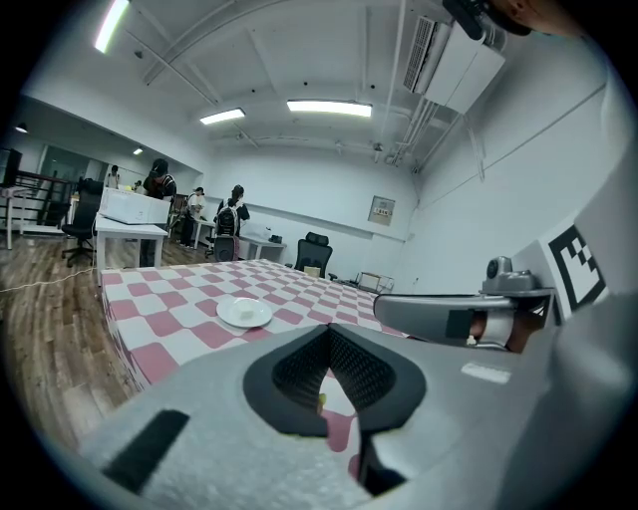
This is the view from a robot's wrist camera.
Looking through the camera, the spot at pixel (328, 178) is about 301 cm away.
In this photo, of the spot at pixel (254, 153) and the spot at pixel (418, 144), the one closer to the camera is the spot at pixel (418, 144).
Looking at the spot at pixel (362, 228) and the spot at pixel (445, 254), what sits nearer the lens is the spot at pixel (445, 254).
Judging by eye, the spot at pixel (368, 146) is 248 cm from the camera.
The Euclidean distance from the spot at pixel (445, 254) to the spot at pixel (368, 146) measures 235 cm.
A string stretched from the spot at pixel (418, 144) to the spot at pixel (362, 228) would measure 193 cm.
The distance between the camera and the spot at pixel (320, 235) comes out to 228 cm.
